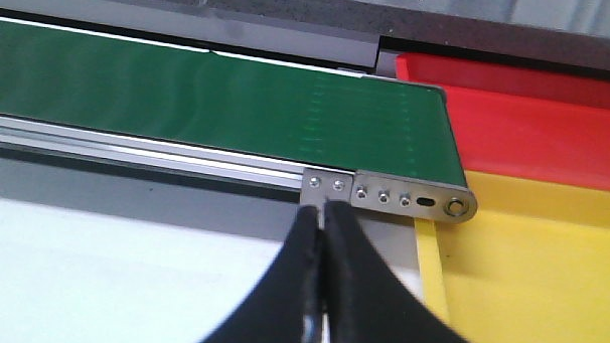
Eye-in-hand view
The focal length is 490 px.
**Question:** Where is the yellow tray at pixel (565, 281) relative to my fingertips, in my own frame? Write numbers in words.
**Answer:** Right seventeen centimetres, down seventeen centimetres and forward nineteen centimetres

